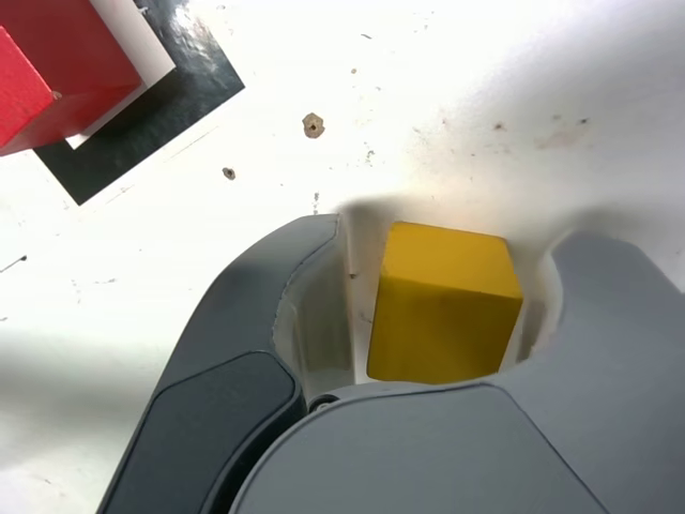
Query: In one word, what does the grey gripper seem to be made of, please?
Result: Plastic
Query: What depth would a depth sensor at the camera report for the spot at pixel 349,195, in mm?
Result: The camera is 154 mm from the spot at pixel 349,195.
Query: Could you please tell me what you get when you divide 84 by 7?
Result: Dividing 84 by 7 gives 12.
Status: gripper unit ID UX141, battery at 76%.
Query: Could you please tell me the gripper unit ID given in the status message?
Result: The gripper unit ID is UX141.
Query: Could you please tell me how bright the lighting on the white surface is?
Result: Bright, with some soft shadows
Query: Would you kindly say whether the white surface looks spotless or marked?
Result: Marked with specks and spots
